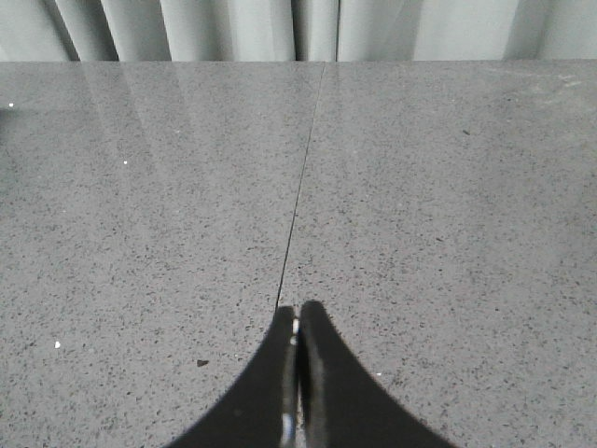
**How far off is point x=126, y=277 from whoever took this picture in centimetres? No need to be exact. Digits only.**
37

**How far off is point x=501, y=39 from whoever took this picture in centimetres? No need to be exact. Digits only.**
63

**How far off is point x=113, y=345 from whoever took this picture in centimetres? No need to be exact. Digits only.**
32

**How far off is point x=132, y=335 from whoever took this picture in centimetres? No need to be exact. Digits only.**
32

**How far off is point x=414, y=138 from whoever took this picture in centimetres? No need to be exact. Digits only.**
50

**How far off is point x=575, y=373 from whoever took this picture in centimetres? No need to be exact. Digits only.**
28

